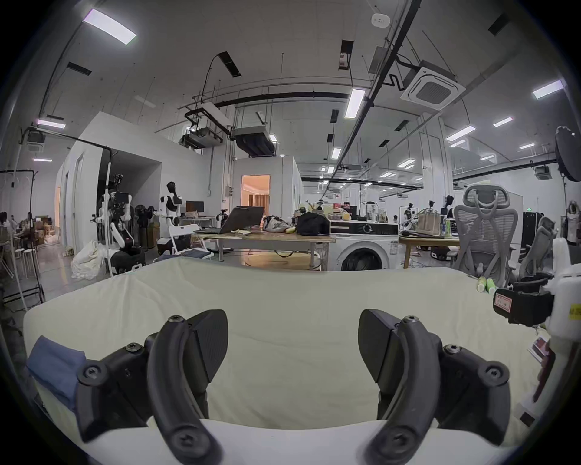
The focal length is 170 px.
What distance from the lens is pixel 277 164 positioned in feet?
19.578

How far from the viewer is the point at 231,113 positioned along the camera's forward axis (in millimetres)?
4848

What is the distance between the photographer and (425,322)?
372 millimetres

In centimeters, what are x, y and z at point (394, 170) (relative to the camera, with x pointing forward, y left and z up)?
(676.6, -480.4, 292.7)

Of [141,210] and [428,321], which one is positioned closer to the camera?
[428,321]

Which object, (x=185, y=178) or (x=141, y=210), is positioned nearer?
(x=141, y=210)

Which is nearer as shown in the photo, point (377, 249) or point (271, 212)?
point (377, 249)

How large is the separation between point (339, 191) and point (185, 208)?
6129 mm

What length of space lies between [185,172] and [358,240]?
539.3 centimetres

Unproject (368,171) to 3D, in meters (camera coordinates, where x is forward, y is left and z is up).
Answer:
(7.327, -3.693, 2.928)

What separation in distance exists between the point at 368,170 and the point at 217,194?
6.671 metres

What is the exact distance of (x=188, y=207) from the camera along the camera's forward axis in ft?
14.457

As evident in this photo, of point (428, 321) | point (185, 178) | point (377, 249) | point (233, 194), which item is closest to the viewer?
point (428, 321)

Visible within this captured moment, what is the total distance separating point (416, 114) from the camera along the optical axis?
437.6 cm

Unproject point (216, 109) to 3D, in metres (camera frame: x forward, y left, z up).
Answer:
(3.073, 1.717, 2.866)

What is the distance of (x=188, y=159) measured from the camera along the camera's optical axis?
4.565 metres

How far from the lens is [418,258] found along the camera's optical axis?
3.308 meters

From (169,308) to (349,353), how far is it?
521 mm

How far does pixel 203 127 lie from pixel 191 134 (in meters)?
0.441

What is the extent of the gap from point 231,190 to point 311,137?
397.1 centimetres

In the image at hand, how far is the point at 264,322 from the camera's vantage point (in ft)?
1.437

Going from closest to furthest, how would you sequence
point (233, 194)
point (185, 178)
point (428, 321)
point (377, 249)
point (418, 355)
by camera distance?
1. point (418, 355)
2. point (428, 321)
3. point (377, 249)
4. point (185, 178)
5. point (233, 194)

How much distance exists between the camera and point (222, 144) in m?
5.381
